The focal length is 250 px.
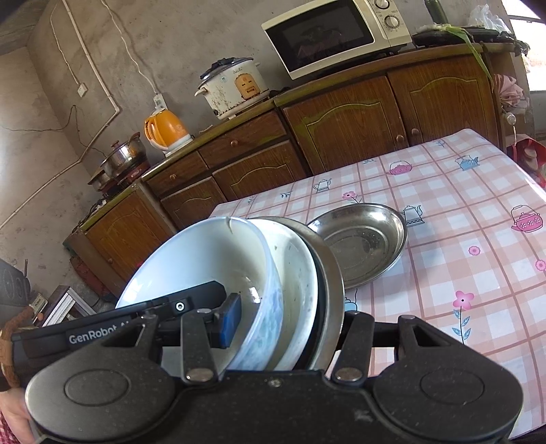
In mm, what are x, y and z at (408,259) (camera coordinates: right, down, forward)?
(178, 26, 301)

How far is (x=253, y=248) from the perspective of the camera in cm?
12.5

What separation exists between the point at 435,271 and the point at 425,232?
3.04 inches

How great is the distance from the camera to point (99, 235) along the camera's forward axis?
0.953 meters

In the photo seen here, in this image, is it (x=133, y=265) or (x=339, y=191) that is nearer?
(x=339, y=191)

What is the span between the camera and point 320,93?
614 millimetres

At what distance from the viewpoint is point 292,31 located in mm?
558

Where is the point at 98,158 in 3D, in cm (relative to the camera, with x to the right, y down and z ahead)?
(-131.0, -60.6, 149.1)

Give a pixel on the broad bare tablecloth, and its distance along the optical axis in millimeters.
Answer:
[461,218], 298 millimeters

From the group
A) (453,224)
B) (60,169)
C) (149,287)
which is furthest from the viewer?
(60,169)

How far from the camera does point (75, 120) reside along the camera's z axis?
1304mm

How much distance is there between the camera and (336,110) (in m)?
0.635

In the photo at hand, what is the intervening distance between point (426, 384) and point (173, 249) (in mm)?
142

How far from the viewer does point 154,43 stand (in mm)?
918

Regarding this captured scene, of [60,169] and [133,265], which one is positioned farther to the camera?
[60,169]

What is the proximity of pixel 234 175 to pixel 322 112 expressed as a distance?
37.7 cm

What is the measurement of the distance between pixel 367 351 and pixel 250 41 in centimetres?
122.1

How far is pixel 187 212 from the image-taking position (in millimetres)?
1030
